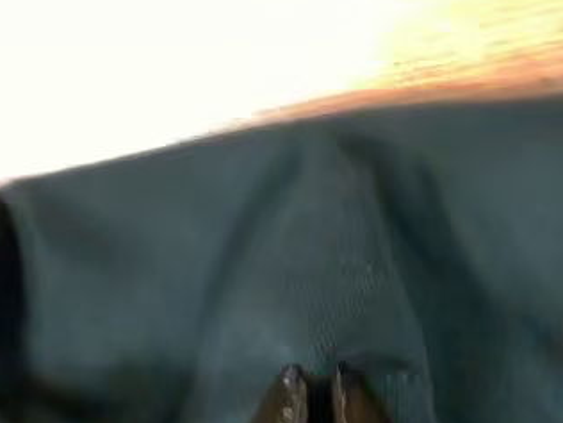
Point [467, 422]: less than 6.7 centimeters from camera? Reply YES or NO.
NO
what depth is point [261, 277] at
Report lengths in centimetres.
around 13.6 centimeters
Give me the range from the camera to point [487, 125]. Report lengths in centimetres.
around 12.6 centimeters
